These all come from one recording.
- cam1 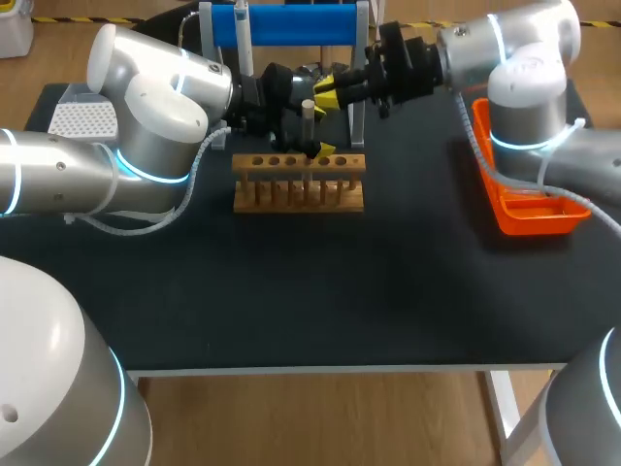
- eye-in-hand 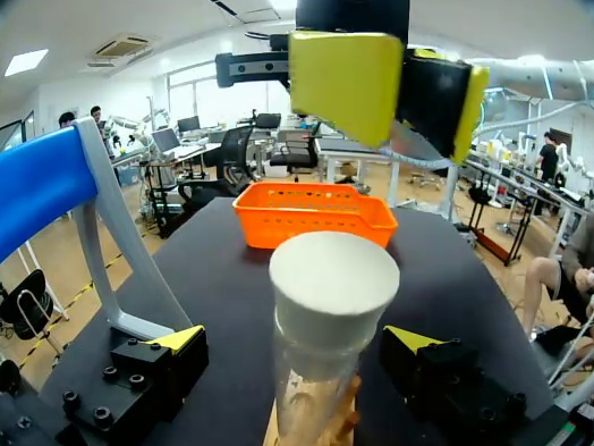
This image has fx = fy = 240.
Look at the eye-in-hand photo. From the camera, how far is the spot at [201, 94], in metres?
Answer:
4.82
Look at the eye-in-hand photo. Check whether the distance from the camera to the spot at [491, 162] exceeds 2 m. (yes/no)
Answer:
Yes.
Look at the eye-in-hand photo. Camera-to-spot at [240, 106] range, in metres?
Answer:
4.86
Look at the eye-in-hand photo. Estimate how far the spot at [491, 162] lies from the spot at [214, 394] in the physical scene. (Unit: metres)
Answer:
4.65
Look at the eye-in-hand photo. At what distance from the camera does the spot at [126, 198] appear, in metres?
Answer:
3.27
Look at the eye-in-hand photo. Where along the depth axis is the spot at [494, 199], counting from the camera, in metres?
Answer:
3.11
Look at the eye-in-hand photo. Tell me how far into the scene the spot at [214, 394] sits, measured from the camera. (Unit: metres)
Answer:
0.19
